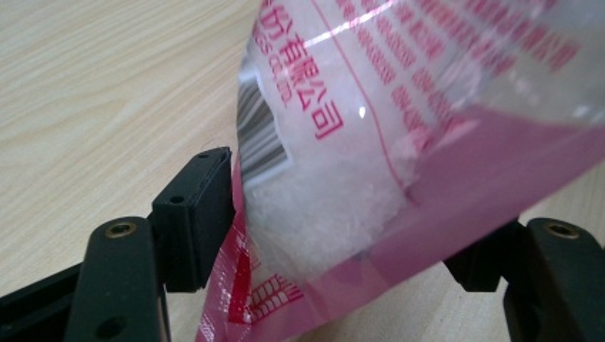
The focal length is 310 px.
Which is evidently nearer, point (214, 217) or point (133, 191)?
point (214, 217)

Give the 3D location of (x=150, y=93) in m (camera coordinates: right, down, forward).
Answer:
(-0.089, -0.046, 0.180)

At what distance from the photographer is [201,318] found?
4.21 inches

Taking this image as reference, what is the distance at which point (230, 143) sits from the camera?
0.534ft

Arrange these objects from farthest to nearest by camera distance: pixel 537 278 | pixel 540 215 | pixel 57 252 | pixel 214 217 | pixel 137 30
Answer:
pixel 137 30 → pixel 540 215 → pixel 57 252 → pixel 214 217 → pixel 537 278

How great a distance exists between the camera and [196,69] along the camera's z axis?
7.65 inches

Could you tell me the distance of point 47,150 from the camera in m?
0.153

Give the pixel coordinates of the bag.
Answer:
[400,143]

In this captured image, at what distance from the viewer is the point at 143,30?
0.213m

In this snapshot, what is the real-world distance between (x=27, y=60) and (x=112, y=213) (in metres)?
0.131

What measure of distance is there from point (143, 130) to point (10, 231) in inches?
2.76

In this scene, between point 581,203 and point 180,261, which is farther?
point 581,203

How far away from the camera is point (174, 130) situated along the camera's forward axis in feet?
0.544

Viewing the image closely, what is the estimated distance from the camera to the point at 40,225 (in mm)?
132

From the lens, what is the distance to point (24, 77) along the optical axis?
0.593 feet

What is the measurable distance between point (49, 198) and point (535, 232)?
18.0 centimetres

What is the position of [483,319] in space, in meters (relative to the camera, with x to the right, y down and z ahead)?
(0.072, 0.059, 0.122)

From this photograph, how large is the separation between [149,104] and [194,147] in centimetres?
4.3
